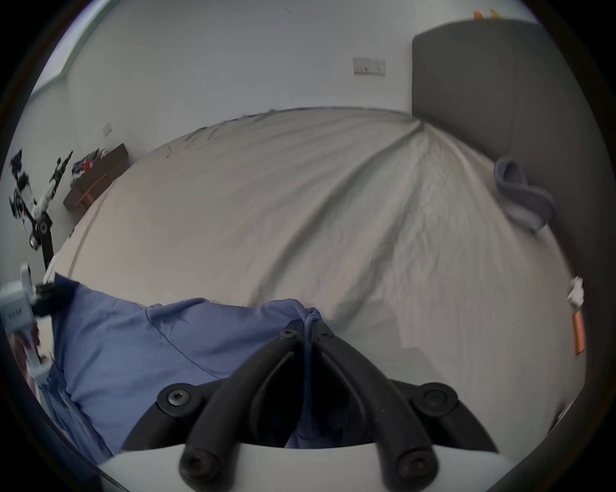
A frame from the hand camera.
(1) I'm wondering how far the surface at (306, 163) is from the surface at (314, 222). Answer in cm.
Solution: 16.0 cm
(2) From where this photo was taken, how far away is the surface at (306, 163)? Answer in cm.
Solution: 30.3 cm
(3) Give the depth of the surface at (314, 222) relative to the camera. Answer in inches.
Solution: 7.9 in
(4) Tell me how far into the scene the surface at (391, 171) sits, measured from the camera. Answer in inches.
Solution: 10.3 in
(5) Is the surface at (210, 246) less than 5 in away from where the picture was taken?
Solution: No
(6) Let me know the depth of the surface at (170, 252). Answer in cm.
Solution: 19.7 cm
